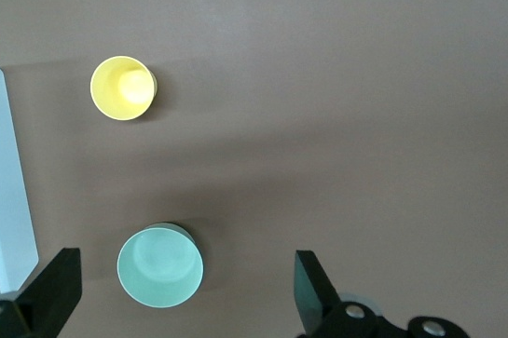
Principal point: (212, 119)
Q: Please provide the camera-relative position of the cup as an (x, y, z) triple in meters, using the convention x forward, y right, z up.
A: (0.507, -0.126, 0.044)
